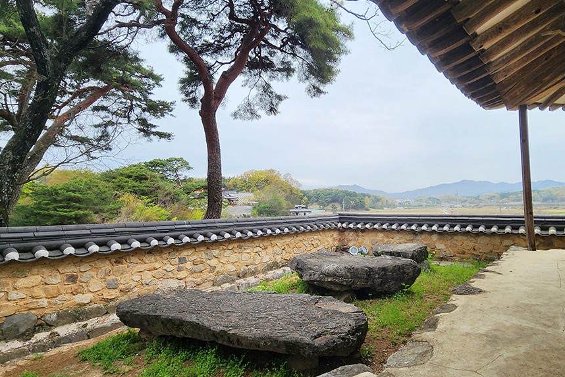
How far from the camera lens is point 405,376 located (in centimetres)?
149

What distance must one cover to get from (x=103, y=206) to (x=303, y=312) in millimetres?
8149

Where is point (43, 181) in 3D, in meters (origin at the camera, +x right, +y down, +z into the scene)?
(-8.38, -0.21, 9.75)

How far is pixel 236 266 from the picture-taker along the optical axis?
579 cm

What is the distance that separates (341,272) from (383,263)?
786 mm

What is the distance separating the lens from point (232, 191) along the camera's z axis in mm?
25029

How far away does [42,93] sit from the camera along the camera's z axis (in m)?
4.67

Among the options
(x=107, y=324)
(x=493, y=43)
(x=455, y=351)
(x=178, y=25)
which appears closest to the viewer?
(x=455, y=351)

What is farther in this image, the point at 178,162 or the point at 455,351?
the point at 178,162

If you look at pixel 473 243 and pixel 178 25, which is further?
pixel 178 25

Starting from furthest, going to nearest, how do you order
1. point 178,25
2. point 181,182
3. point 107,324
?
1. point 181,182
2. point 178,25
3. point 107,324

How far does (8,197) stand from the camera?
175 inches

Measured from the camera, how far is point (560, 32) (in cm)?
252

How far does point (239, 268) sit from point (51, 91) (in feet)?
15.3

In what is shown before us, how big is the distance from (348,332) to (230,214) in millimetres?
11274

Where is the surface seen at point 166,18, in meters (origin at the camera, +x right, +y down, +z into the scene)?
(-3.10, -4.58, 7.46)

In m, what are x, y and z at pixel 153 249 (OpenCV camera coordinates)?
(-2.19, 1.04, 4.61)

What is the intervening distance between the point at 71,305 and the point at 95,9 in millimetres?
5230

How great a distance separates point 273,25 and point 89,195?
7.56 meters

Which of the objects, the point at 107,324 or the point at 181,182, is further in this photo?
the point at 181,182

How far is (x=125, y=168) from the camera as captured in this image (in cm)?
1204

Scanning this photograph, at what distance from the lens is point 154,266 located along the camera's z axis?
462 cm

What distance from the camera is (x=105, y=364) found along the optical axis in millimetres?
2903
